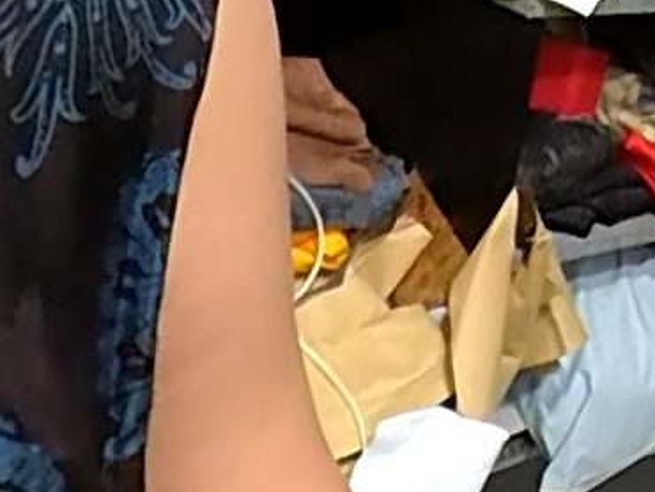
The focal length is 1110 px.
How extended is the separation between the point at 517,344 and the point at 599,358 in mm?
213

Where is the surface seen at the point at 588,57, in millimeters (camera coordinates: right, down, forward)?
(249, -179, 1050)

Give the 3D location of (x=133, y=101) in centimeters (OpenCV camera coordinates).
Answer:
(-3.9, -2.9, 22.7)

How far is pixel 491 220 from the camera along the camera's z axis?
0.961 meters

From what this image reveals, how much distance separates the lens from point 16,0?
0.208 m

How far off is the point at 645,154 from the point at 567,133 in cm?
8.8

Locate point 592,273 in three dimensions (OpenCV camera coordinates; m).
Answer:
(0.272, 0.028, 1.129)

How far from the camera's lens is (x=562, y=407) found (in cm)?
106.9

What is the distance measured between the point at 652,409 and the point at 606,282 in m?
0.141

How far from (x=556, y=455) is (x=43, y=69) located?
3.115 ft

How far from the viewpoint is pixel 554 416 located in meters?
1.073

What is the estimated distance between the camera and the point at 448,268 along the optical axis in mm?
1001

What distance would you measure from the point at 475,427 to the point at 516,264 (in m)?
0.165

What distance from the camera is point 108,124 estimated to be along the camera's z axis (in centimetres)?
22.1

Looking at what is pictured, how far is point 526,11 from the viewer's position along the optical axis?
876 millimetres

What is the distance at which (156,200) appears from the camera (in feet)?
0.767

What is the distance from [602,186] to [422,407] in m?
0.338

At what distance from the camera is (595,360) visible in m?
1.117

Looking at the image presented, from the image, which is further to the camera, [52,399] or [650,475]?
[650,475]
